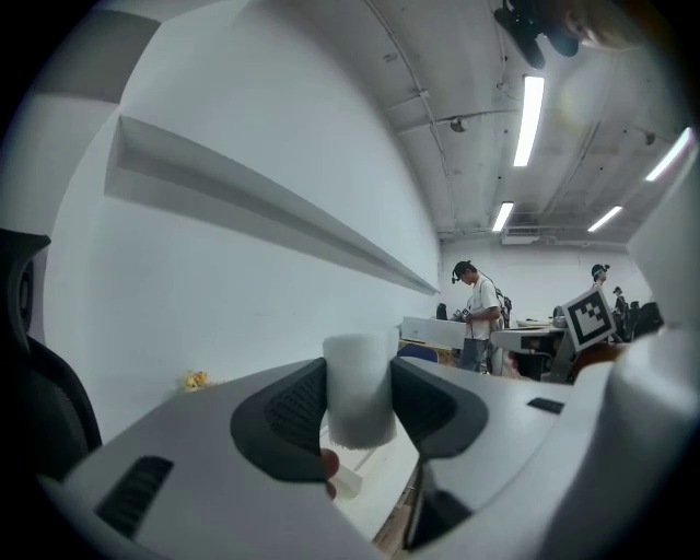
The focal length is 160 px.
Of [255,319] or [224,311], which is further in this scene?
[255,319]

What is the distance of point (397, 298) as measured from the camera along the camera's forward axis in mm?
1782

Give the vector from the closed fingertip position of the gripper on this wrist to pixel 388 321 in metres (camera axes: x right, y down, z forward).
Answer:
(0.363, 0.355, 1.478)

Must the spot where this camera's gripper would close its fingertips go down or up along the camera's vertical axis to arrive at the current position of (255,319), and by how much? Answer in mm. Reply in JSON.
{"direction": "down", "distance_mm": 97}

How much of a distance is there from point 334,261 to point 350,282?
0.654 feet

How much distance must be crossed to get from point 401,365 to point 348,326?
3.230 feet

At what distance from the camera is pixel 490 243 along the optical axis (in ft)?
12.279

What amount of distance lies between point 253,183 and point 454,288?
4.913 meters

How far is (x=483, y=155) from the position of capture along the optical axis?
1.683m

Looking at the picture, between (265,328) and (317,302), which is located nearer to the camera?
(265,328)

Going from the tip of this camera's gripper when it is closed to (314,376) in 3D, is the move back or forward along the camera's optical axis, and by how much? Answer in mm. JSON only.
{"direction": "back", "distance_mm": 20}

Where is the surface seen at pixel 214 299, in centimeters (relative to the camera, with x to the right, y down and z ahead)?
(-44.2, 6.2, 44.5)

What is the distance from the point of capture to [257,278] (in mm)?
570

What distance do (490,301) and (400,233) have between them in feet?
3.264

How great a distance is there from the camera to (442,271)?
4346mm

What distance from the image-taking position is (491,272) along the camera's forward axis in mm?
3685

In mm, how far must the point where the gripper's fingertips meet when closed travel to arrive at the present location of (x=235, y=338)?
587

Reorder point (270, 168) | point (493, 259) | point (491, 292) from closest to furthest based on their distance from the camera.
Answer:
1. point (270, 168)
2. point (491, 292)
3. point (493, 259)

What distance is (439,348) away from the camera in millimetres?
1372

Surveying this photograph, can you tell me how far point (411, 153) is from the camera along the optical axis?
182.7 cm

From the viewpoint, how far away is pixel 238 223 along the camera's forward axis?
1.644ft

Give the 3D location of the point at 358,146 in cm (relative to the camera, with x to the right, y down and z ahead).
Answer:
(4.1, -81.7, 84.3)

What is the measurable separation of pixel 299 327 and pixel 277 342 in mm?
127

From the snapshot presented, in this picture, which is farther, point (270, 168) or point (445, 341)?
point (445, 341)

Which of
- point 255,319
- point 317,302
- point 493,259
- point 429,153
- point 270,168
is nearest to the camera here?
point 270,168

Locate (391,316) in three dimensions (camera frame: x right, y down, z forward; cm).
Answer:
(40.6, 37.7, 164.3)

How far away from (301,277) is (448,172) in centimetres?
290.3
